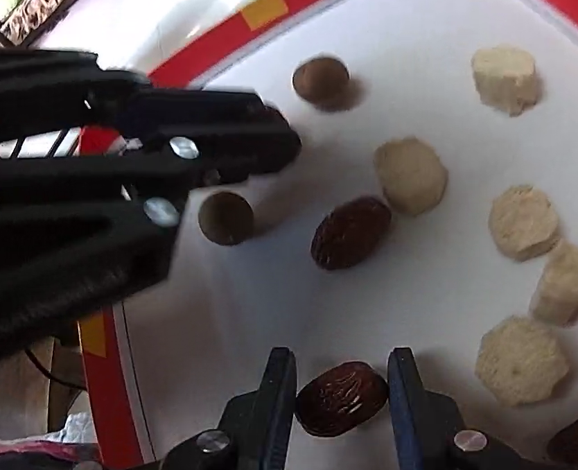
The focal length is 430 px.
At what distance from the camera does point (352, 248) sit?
0.14 meters

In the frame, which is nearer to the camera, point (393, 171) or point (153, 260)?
point (153, 260)

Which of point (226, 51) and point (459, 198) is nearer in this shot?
point (459, 198)

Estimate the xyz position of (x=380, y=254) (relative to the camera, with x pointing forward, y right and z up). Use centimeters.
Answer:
(15.0, 3.3, -0.7)

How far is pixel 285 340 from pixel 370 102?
0.353ft

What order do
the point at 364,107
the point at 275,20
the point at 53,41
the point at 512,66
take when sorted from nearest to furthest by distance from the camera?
the point at 512,66 → the point at 364,107 → the point at 275,20 → the point at 53,41

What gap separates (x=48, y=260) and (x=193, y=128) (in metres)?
0.06

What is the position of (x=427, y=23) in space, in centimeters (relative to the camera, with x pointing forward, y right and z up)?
(18.9, 6.7, 10.7)

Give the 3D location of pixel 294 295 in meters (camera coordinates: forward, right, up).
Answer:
(0.158, 0.002, -0.022)

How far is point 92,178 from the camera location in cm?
9.0

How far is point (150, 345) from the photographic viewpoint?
0.590 ft

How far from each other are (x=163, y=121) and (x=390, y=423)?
0.12 metres

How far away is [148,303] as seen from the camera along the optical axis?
0.623ft

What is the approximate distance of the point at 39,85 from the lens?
11.0cm

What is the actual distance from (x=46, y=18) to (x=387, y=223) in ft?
14.82

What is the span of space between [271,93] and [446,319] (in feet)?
0.47

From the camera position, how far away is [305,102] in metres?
0.20

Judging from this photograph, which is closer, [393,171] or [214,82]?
[393,171]

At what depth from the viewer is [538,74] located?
0.15 metres

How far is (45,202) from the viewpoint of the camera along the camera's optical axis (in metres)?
0.09

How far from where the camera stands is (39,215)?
0.246 ft

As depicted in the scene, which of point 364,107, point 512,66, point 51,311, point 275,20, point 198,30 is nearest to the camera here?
point 51,311

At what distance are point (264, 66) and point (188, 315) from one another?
139 millimetres
